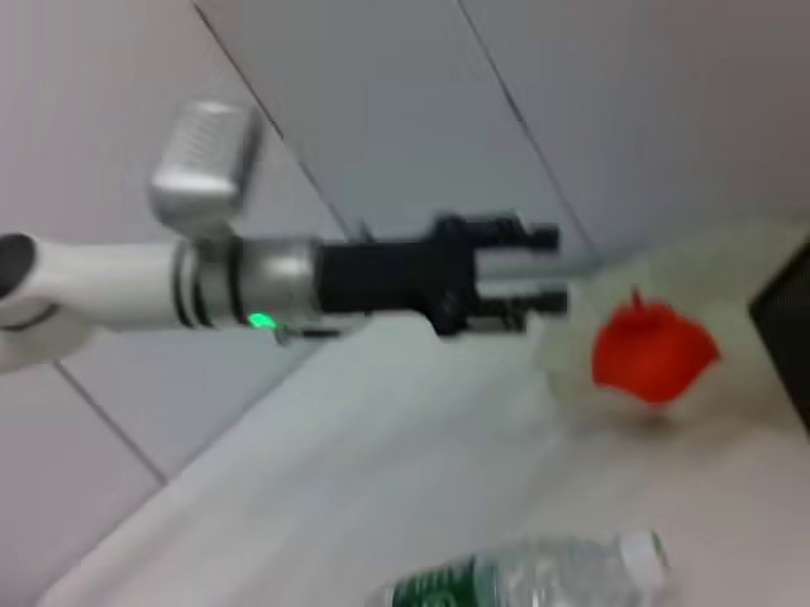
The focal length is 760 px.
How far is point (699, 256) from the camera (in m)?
0.62
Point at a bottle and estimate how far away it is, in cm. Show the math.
Location: (532, 576)
Endpoints: (428, 569), (668, 569)
Apparent size = 668 - 428 = 240 px
Physical size: about 13.6 cm
Distance = focal length * physical size / apparent size = 760 * 13.6 / 240 = 43.1 cm
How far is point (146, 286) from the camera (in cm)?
47.5
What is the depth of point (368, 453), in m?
0.74
